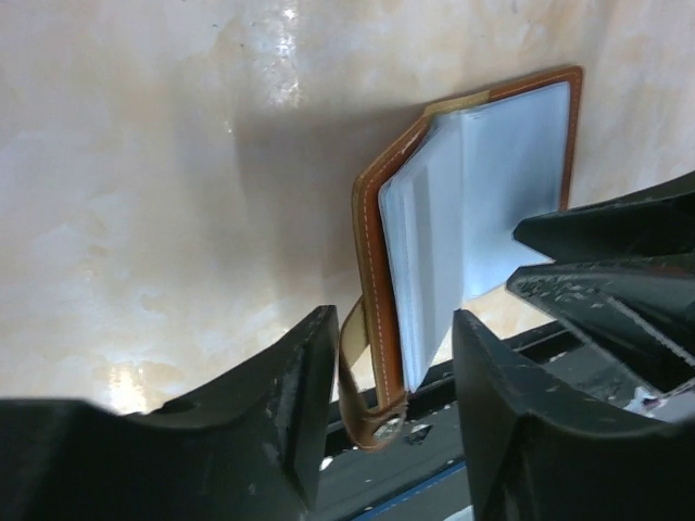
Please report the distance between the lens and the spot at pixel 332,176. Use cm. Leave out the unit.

17.3

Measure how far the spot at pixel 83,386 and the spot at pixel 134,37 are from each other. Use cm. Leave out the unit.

11.1

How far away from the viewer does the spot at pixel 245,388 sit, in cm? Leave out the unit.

8.5

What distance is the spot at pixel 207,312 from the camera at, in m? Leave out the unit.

0.173

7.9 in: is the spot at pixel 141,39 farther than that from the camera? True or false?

false

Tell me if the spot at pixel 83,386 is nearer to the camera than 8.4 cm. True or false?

false

